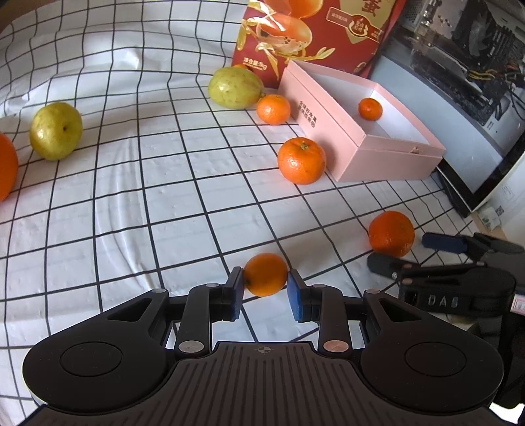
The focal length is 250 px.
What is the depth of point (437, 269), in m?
0.134
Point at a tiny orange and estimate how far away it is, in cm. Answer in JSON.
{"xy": [370, 110], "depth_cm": 37.8}
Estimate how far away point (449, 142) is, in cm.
30.3
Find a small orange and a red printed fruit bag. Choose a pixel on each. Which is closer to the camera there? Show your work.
Small orange: pixel (265, 271), depth: about 14.1 cm
Red printed fruit bag: pixel (340, 34), depth: about 29.6 cm
Compare the depths: 14.1 < 29.6
Closer to the camera: small orange
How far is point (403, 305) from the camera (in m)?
0.077
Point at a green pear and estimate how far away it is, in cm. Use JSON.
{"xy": [61, 123], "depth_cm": 15.8}
